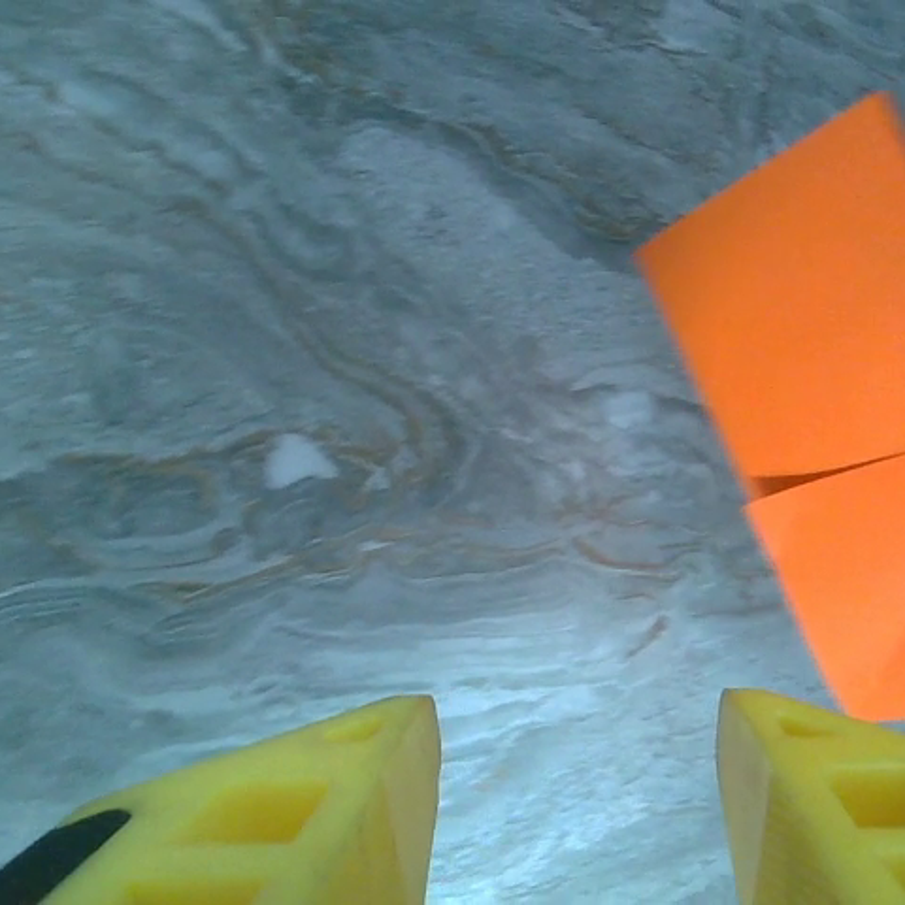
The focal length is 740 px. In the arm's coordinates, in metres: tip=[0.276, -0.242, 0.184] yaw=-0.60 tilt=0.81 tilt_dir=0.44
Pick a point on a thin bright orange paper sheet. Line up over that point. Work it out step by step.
Thin bright orange paper sheet: pixel (821, 300)
Spot straight below the gripper: (329, 668)
Error right in the image ≈ 0.126 m
Error up in the image ≈ 0.113 m
Image right, in the arm's axes = (cos(yaw), sin(yaw)) = (cos(-0.60), sin(-0.60)) = (0.825, -0.565)
Image up, in the arm's axes = (-sin(yaw), cos(yaw)) = (0.565, 0.825)
Move = error right × image right + error up × image up = 0.126 × (0.825, -0.565) + 0.113 × (0.565, 0.825) = (0.168, 0.022) m
Goal = tip + move = (0.276, -0.242) + (0.168, 0.022) = (0.444, -0.220) m
Distance to move = √(0.168² + 0.022²) = 0.169 m
Lined up before the move (within 0.02 m)? 0.169 ≥ 0.02, so no
